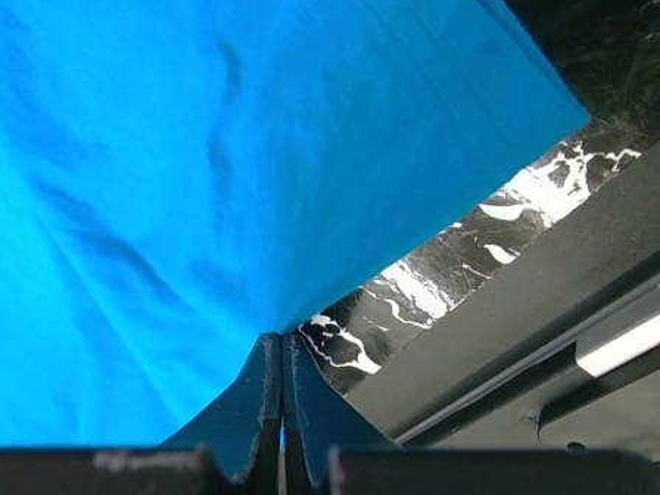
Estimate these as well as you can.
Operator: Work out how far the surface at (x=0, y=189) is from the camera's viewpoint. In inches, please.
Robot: Depth: 10.9 in.
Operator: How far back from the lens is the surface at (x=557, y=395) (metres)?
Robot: 0.221 m from the camera.
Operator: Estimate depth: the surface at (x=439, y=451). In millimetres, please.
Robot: The camera is 35 mm from the surface at (x=439, y=451).
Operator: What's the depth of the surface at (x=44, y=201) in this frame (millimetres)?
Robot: Its depth is about 253 mm.
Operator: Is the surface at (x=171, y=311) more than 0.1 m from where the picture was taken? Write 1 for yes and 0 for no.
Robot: 1
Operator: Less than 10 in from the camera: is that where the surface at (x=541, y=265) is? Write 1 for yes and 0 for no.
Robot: 1
